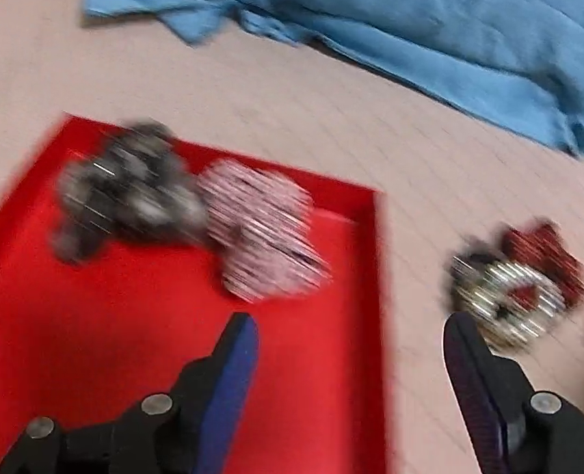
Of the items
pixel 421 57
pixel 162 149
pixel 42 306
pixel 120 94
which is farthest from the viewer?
pixel 421 57

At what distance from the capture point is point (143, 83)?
36.3 cm

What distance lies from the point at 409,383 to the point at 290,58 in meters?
0.374

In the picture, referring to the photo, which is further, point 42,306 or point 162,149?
point 162,149

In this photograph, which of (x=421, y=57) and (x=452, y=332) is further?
(x=421, y=57)

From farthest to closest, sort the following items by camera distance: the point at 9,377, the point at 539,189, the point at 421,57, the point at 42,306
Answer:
the point at 421,57 → the point at 539,189 → the point at 42,306 → the point at 9,377

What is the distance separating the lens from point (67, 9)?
426mm

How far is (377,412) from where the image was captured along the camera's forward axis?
19.6cm

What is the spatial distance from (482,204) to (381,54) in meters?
0.244

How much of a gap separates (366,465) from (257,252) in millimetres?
128

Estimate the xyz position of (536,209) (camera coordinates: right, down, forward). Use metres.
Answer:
(0.244, -0.026, 0.371)

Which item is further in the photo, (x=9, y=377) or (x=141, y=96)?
(x=141, y=96)

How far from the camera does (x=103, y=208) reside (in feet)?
0.680

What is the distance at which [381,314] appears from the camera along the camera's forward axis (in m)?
0.226

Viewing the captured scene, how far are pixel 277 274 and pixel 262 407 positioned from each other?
72mm

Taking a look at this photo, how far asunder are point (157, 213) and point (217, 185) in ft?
0.142

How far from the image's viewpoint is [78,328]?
0.206 meters

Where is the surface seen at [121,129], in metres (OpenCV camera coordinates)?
(-0.109, -0.065, 0.243)

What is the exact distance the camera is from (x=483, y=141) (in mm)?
430

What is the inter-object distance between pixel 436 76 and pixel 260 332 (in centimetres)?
40.3

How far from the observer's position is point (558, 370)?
0.838 feet

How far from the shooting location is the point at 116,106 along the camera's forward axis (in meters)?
0.336

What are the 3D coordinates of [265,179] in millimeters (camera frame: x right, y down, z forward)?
(-17, -36, 266)
